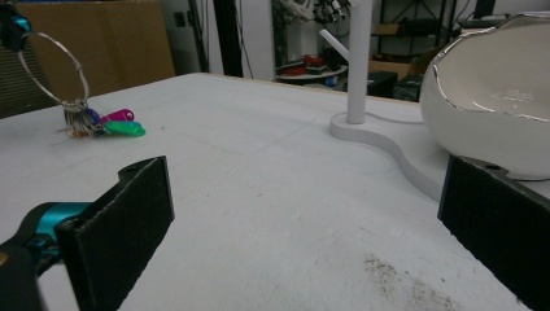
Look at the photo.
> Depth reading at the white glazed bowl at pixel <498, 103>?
Around 23.8 cm.
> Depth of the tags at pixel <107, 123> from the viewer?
Around 37.4 cm.
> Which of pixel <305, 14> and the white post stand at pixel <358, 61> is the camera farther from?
Pixel <305, 14>.
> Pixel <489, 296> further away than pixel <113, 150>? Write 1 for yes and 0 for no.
0
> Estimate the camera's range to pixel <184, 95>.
Around 54.2 cm.
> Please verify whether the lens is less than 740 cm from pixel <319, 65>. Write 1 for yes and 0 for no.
1
